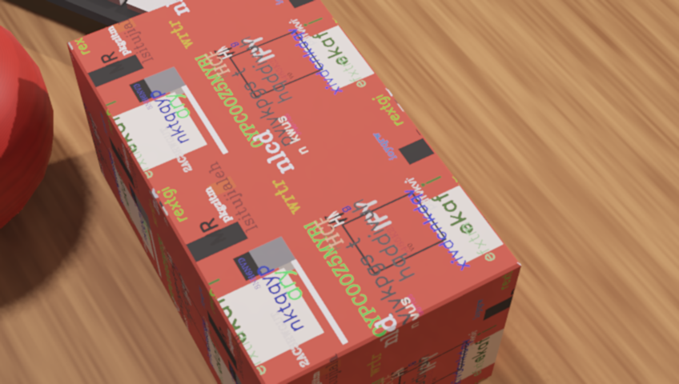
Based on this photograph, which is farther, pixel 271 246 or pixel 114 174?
pixel 114 174

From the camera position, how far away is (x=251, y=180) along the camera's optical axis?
1.077 ft

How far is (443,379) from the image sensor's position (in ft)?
1.149

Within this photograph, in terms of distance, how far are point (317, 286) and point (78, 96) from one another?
16.7cm

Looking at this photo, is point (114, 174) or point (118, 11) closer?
point (114, 174)

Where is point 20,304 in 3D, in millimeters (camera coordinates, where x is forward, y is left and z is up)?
(384, 106, -37)

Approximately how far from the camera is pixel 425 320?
309 mm

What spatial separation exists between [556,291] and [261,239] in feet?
0.394

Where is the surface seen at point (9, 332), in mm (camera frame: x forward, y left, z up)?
(378, 108, -46)

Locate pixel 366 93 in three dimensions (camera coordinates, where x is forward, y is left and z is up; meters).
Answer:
(0.347, -0.008, 0.030)

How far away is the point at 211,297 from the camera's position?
308 mm

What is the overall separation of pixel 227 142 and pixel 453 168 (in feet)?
0.361

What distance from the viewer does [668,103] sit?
43.6 centimetres

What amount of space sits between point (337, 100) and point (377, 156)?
24 millimetres

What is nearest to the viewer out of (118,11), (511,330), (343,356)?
(343,356)

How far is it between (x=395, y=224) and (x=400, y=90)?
0.127 m

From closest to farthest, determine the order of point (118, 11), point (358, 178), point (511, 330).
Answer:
point (358, 178) < point (511, 330) < point (118, 11)

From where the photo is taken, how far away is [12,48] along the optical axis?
14.47 inches

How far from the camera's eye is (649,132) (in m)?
0.428

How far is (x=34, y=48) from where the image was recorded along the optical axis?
1.469 feet

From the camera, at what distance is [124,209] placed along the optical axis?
39.8 cm

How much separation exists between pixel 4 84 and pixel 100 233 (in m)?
0.068
